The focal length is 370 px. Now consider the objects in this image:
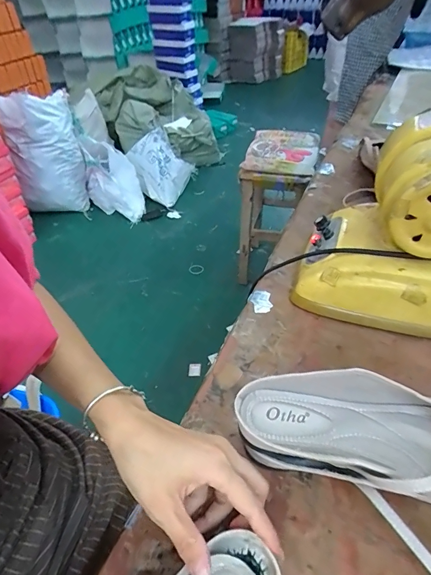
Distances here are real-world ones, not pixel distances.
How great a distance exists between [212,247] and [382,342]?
1.46 m

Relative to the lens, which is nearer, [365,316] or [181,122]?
[365,316]

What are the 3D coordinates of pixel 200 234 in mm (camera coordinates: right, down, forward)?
(-80, -286, 1987)

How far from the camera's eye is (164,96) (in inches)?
96.60

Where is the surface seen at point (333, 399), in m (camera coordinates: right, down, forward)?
(0.108, 0.102, 0.335)

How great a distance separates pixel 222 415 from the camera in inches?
15.03

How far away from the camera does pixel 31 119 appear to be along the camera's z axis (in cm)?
194.6

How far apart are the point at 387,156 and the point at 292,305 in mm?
211

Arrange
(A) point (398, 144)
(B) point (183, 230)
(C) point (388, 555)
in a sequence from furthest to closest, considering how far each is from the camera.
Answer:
(B) point (183, 230), (A) point (398, 144), (C) point (388, 555)

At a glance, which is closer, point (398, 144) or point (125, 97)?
point (398, 144)

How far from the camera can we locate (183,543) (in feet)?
0.81

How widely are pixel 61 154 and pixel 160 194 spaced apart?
568 mm

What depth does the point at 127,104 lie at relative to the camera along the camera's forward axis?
242.5 centimetres

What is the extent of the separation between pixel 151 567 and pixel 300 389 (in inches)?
7.29

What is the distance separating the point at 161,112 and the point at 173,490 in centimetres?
258.7

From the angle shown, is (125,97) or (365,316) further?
(125,97)

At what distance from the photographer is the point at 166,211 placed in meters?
2.09

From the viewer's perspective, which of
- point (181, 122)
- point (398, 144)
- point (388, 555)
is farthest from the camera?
point (181, 122)

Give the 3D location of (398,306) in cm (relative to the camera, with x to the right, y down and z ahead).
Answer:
(21.3, 2.3, 42.6)

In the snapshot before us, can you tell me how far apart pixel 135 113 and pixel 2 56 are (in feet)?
2.63

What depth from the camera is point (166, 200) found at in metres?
2.09

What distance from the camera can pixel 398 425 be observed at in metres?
0.32

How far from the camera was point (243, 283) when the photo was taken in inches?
62.34
